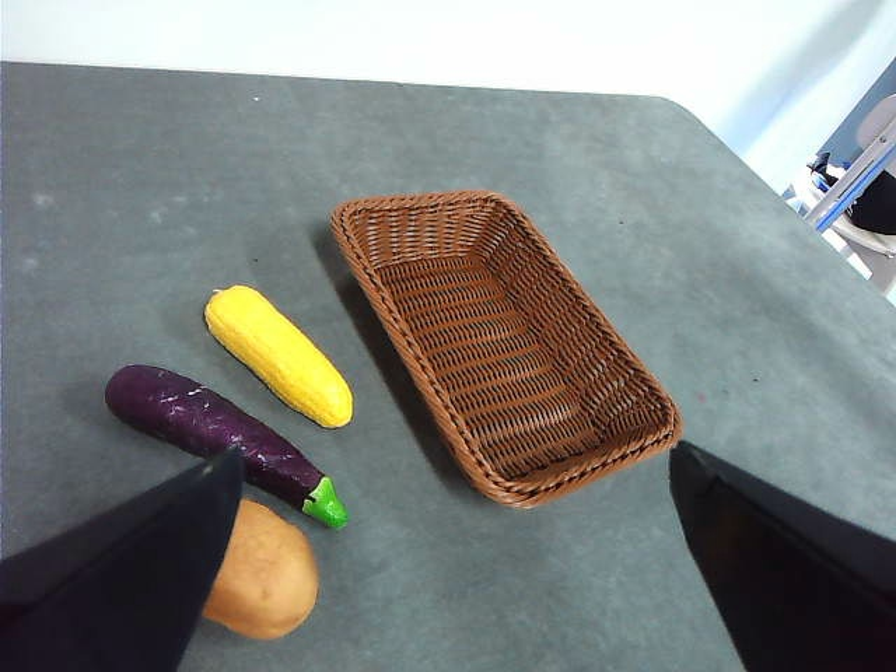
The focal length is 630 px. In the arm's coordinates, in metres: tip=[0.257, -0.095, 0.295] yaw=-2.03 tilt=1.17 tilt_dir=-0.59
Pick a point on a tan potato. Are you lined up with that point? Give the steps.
Tan potato: pixel (262, 595)
Going straight down, the gripper lands: below the image
Gap right in the image ~ -0.032 m
Gap up in the image ~ 0.063 m
Image right, in the arm's axes = (cos(yaw), sin(yaw)) = (cos(-2.03), sin(-2.03)) = (-0.443, -0.896)
Image up, in the arm's axes = (-sin(yaw), cos(yaw)) = (0.896, -0.443)
Move = gap right * image right + gap up * image up = -0.032 * (-0.443, -0.896) + 0.063 * (0.896, -0.443) = (0.071, 0.001) m
New position = tip + move = (0.257, -0.095) + (0.071, 0.001) = (0.328, -0.094) m
Distance to move = sqrt(0.071**2 + 0.001**2) = 0.071 m
Lined up (within 0.02 m)? 0.071 >= 0.02, so no
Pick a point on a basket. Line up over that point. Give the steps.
Basket: pixel (542, 402)
Going straight down, the gripper lands: below the image
Gap right in the image ~ 0.160 m
Gap up in the image ~ 0.269 m
Image right, in the arm's axes = (cos(yaw), sin(yaw)) = (cos(-2.03), sin(-2.03)) = (-0.443, -0.896)
Image up, in the arm's axes = (-sin(yaw), cos(yaw)) = (0.896, -0.443)
Move = gap right * image right + gap up * image up = 0.160 * (-0.443, -0.896) + 0.269 * (0.896, -0.443) = (0.170, -0.263) m
New position = tip + move = (0.257, -0.095) + (0.170, -0.263) = (0.427, -0.358) m
Distance to move = sqrt(0.170**2 + (-0.263)**2) = 0.313 m
Lined up before moving (within 0.02 m)? 0.313 >= 0.02, so no
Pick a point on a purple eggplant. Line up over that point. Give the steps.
Purple eggplant: pixel (160, 402)
Going straight down, the gripper lands: below the image
Gap right in the image ~ -0.116 m
Gap up in the image ~ 0.174 m
Image right, in the arm's axes = (cos(yaw), sin(yaw)) = (cos(-2.03), sin(-2.03)) = (-0.443, -0.896)
Image up, in the arm's axes = (-sin(yaw), cos(yaw)) = (0.896, -0.443)
Move = gap right * image right + gap up * image up = -0.116 * (-0.443, -0.896) + 0.174 * (0.896, -0.443) = (0.207, 0.027) m
New position = tip + move = (0.257, -0.095) + (0.207, 0.027) = (0.464, -0.068) m
Distance to move = sqrt(0.207**2 + 0.027**2) = 0.209 m
Lined up before moving (within 0.02 m)? 0.209 >= 0.02, so no
